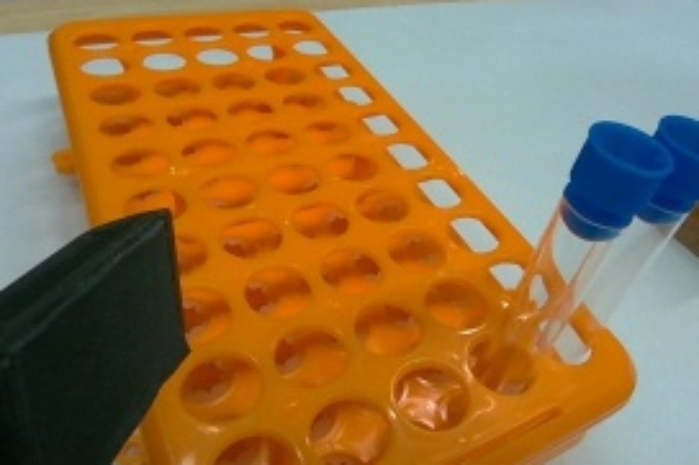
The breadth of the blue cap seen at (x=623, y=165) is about 14 millimetres.
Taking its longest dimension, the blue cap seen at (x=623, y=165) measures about 22 millimetres.
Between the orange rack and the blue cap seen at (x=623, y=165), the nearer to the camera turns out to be the blue cap.
